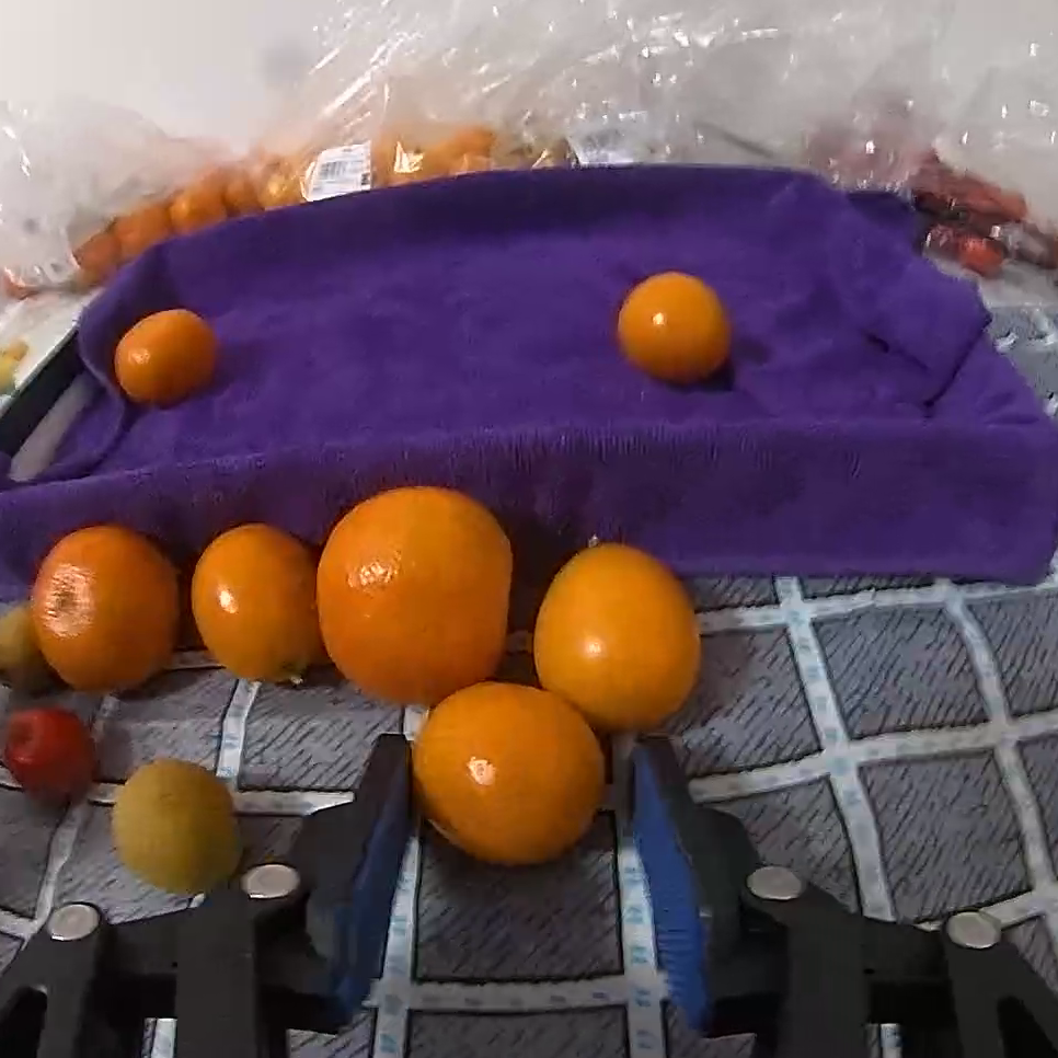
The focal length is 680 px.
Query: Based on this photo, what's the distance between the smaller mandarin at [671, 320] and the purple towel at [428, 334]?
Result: 94 mm
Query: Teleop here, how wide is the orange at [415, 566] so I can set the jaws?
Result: 36 mm
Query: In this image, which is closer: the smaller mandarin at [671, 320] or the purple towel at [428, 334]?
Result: the smaller mandarin
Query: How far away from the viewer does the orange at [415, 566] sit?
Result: 120 mm
